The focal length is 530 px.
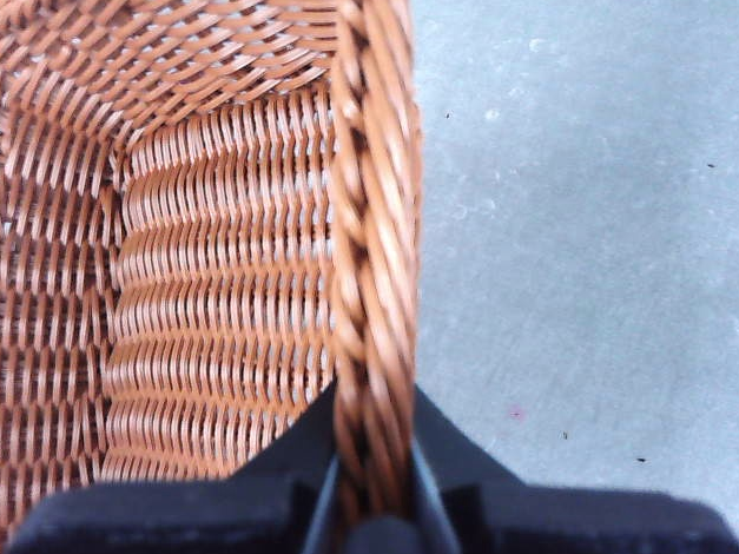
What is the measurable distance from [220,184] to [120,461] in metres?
0.133

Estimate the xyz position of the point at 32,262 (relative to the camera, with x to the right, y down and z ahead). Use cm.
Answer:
(-14.6, -0.6, 23.4)

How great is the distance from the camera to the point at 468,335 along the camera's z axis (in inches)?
16.81

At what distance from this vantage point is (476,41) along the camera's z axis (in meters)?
0.515

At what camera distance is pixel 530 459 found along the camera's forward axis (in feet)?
1.286

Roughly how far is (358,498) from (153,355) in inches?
7.08

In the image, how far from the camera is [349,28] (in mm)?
99

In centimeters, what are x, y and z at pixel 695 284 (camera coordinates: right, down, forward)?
(25.2, 0.6, 40.8)

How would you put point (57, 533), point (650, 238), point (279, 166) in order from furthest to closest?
1. point (650, 238)
2. point (279, 166)
3. point (57, 533)

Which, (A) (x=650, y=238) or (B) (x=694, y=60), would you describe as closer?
(A) (x=650, y=238)

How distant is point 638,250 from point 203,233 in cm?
34.4

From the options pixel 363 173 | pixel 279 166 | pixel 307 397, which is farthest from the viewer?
pixel 279 166

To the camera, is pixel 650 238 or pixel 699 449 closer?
pixel 699 449

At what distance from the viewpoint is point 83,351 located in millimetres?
251

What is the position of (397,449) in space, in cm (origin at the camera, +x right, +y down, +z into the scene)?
(0.5, 2.8, 8.6)

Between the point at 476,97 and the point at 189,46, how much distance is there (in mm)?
346

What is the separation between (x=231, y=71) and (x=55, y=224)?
0.107m

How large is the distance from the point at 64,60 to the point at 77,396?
5.76 inches

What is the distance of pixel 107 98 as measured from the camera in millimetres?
240

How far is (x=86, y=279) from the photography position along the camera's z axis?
0.834 feet

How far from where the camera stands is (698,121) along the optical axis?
17.58 inches

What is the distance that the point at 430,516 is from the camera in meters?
0.073

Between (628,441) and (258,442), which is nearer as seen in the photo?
(258,442)
